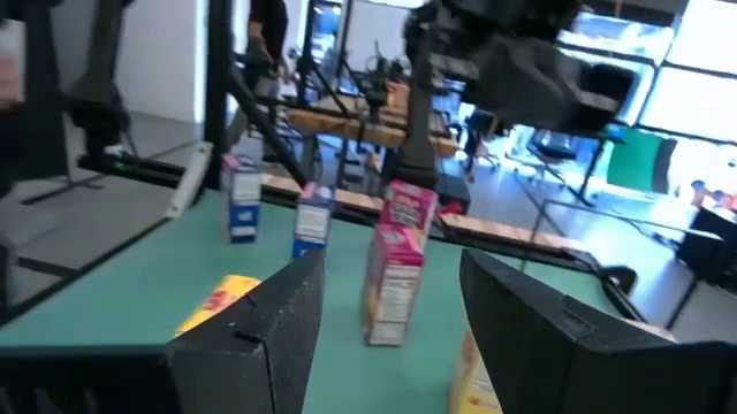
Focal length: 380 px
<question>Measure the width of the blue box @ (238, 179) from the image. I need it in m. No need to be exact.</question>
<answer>0.05</answer>
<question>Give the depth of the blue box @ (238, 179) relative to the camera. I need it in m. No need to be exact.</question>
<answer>0.54</answer>
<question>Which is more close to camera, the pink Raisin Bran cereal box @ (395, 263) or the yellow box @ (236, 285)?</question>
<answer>yellow box</answer>
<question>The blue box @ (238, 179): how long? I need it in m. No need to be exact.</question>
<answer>0.13</answer>
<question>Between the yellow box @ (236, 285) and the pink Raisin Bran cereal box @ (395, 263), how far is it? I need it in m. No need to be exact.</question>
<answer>0.16</answer>
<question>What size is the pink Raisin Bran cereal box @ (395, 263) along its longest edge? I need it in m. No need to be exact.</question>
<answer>0.14</answer>
